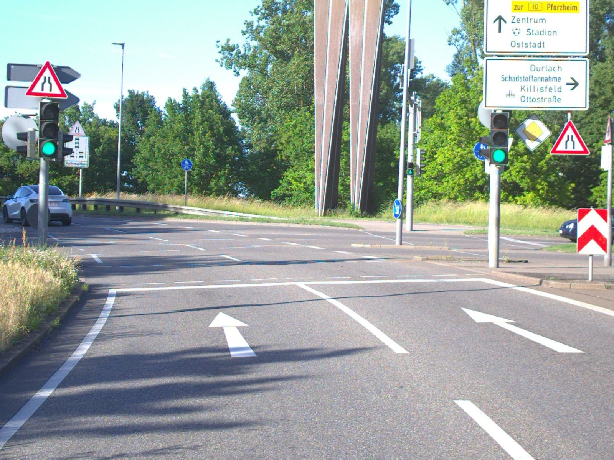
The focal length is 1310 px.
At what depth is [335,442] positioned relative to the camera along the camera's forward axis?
848cm

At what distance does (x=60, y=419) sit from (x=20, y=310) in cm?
471

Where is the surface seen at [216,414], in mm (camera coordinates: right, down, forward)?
(-652, 1318, 9455)

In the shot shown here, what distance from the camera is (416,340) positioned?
46.6 feet

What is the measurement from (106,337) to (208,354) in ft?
7.04

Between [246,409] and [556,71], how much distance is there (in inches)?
774

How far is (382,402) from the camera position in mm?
10122

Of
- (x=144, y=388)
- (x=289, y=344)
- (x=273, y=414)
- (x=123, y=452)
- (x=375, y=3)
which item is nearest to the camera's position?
(x=123, y=452)

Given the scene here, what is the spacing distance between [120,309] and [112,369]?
646cm

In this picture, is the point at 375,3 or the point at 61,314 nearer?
the point at 61,314

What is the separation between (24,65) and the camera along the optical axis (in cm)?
2643

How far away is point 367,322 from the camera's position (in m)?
16.1

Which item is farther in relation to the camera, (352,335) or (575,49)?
(575,49)

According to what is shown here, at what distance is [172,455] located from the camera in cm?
803

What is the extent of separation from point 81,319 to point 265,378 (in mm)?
6349

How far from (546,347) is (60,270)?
879 centimetres

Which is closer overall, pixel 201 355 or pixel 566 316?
pixel 201 355

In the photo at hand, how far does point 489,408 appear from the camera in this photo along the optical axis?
9720mm

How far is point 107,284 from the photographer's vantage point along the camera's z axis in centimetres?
2361

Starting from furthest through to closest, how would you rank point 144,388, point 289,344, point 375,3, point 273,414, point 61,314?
point 375,3 → point 61,314 → point 289,344 → point 144,388 → point 273,414

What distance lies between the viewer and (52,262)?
798 inches

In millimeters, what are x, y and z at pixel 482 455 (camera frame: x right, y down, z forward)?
(1062, 1357, 7985)

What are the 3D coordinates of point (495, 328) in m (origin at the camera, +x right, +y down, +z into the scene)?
(2.23, 1.16, 15.61)
